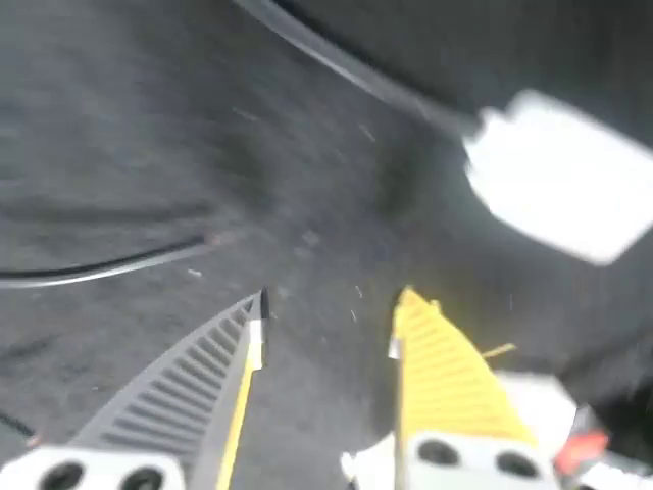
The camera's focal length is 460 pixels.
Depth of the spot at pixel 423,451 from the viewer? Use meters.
That's 0.075 meters.
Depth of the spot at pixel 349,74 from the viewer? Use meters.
That's 0.114 meters.
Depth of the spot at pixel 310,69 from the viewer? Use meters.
That's 0.113 meters.
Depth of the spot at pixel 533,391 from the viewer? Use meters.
That's 0.195 meters.
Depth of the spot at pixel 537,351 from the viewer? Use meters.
That's 0.186 meters.
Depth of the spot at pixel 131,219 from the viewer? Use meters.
That's 0.129 meters.
